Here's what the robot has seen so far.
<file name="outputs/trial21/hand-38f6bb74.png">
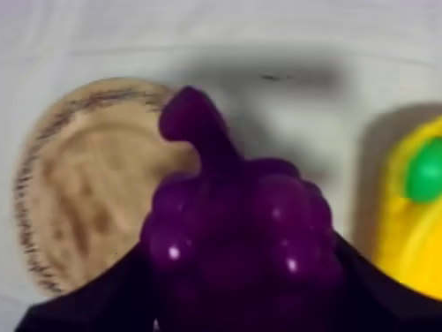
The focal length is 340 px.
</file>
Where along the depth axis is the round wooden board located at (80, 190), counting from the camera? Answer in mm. 378
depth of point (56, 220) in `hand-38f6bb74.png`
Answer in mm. 386
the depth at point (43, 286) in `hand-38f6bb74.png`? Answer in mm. 389
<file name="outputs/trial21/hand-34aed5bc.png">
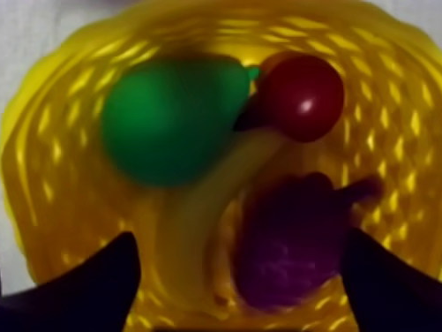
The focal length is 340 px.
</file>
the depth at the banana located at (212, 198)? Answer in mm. 191
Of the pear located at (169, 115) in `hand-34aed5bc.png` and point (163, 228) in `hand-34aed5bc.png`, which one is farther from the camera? point (163, 228) in `hand-34aed5bc.png`
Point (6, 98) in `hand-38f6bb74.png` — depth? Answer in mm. 397
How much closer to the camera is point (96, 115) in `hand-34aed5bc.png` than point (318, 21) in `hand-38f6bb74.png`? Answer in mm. 175
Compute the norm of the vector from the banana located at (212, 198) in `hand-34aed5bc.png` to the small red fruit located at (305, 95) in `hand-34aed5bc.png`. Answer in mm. 76
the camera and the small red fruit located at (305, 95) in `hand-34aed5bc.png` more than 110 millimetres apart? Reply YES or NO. YES
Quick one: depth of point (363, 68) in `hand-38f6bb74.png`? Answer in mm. 319
